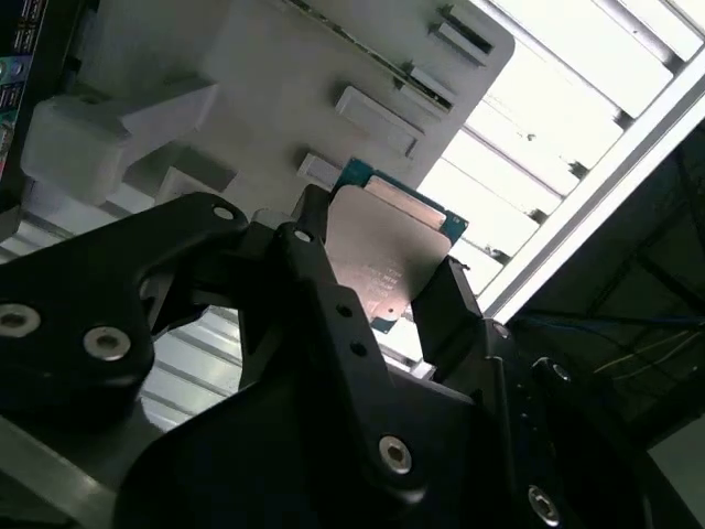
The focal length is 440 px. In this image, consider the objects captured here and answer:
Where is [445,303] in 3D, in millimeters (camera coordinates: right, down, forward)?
(29, 13, 136)

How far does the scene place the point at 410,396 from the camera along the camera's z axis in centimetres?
8.4

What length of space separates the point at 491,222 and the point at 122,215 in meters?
0.265

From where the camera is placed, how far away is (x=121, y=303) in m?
0.068

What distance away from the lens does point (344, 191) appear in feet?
0.438

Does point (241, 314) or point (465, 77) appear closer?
point (241, 314)

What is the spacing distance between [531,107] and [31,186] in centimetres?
33.7

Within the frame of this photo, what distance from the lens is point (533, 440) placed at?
0.260 feet

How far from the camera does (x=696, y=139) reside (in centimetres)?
106.1

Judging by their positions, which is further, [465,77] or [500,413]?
[465,77]

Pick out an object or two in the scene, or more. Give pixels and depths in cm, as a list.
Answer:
- cpu [391,247]: 14.2 cm

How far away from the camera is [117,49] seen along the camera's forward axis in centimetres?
25.6

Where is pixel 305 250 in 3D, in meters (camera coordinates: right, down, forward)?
(-0.011, -0.003, 0.102)

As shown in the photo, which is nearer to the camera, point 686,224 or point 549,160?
point 549,160

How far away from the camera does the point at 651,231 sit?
117.1cm

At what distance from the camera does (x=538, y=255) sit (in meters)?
0.324

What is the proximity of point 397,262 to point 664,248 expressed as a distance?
1.351 metres

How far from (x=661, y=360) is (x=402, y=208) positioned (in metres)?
1.602
